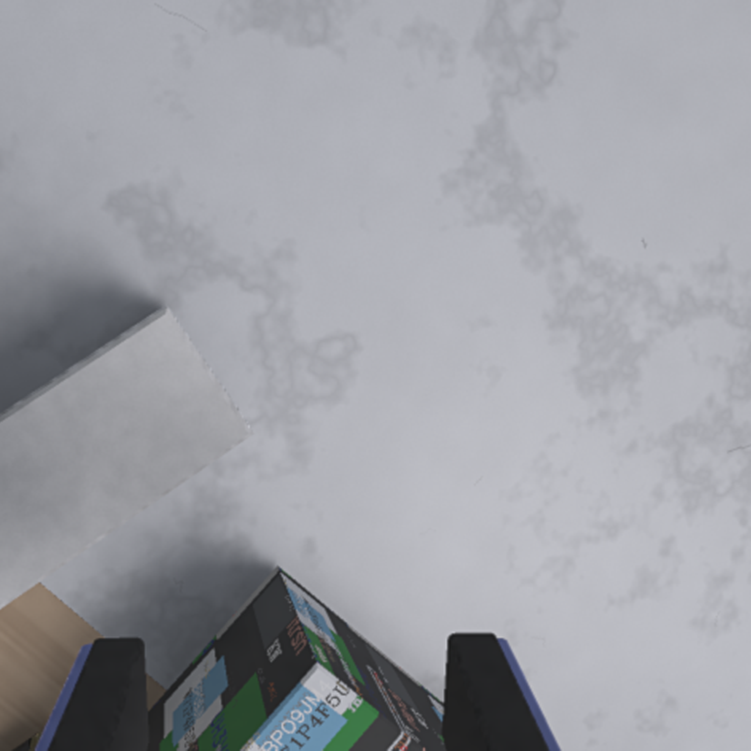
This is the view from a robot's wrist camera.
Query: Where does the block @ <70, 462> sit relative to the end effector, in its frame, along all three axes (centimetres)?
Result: Estimate: 5.5 centimetres to the left, 2.5 centimetres up and 5.5 centimetres forward.
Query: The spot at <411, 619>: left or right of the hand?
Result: Confirmed: right.
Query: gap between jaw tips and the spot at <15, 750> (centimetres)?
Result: Distance is 13.9 centimetres.
